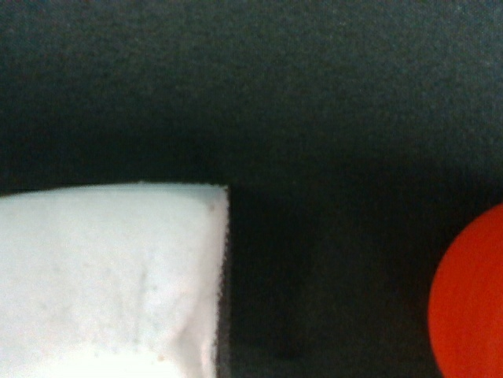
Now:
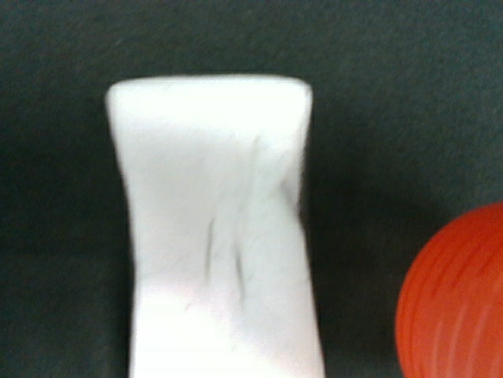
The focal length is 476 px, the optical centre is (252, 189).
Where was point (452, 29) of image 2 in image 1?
[415, 98]
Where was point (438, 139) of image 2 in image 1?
[401, 241]
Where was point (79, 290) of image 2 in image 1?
out of view
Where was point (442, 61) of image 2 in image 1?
[403, 139]
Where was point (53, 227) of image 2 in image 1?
out of view
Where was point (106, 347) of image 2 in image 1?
out of view
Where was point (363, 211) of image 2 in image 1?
[308, 335]
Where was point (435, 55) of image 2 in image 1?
[394, 132]
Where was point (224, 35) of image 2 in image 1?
[121, 112]
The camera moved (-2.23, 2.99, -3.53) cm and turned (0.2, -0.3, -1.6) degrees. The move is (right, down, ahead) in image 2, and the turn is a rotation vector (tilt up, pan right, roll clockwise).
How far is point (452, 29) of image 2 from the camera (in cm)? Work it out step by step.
In image 1: (415, 98)
Lens distortion: small
Without the rotation = (415, 98) rotated by (-0.2, 0.3, 1.6) degrees = (420, 104)
Parallax in y = 104 - 29 = 75 px
Pixels from centre = 104 - 189 = -85 px
Depth = (focal length * move down - pixels from centre * move ahead) / parallax = (476 * 2.99 - (-85) * (-3.53)) / 75 = (1423.24 - 300.05) / 75 = 1123.19 / 75 = 15.0 cm
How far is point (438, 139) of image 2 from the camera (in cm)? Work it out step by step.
In image 1: (401, 241)
Lens distortion: small
Without the rotation = (401, 241) rotated by (-0.2, 0.3, 1.6) degrees = (402, 247)
Parallax in y = 247 - 139 = 108 px
Pixels from centre = 247 - 189 = 58 px
Depth = (focal length * move down - pixels from centre * move ahead) / parallax = (476 * 2.99 - 58 * (-3.53)) / 108 = (1423.24 - (-204.74)) / 108 = 1627.98 / 108 = 15.1 cm
